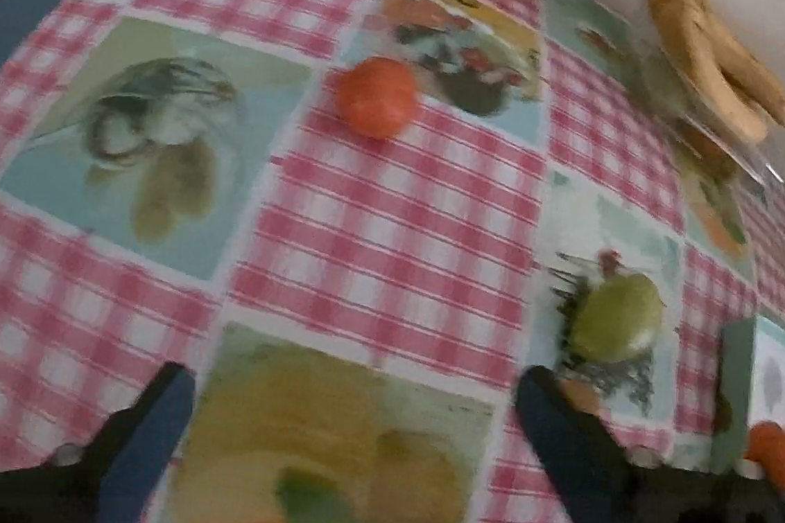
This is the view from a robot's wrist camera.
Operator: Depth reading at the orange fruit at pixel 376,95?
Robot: Looks like 0.165 metres.
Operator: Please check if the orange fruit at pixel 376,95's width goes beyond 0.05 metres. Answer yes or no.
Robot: No.
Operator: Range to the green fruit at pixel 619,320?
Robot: Depth: 0.155 metres.
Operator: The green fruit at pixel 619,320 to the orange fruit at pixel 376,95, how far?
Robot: Around 0.140 metres, point to point.
